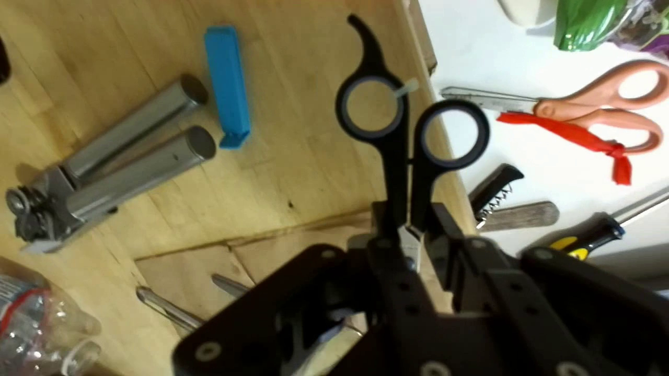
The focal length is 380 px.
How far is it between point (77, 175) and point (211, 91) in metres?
0.102

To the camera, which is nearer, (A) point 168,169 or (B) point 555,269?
(B) point 555,269

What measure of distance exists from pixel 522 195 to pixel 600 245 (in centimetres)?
9.2

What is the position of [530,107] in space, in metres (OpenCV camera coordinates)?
(0.178, -0.075, 0.353)

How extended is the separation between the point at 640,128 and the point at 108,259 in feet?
1.483

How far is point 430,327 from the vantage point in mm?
83

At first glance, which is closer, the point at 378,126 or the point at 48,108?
the point at 378,126

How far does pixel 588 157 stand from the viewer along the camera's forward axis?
1.195 feet

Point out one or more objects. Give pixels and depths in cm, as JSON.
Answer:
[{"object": "black scissors", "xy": [395, 162], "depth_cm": 14.5}]

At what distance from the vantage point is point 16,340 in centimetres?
28.5

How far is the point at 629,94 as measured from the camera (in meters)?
0.333

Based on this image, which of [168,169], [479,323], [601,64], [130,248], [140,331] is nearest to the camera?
[479,323]

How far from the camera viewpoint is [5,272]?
300 mm

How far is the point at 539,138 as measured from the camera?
1.199ft

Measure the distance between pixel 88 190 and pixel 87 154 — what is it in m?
0.025

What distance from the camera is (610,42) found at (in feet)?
0.982

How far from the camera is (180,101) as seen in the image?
0.642ft

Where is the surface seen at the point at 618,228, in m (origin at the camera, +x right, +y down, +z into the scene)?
(0.278, 0.039, 0.380)
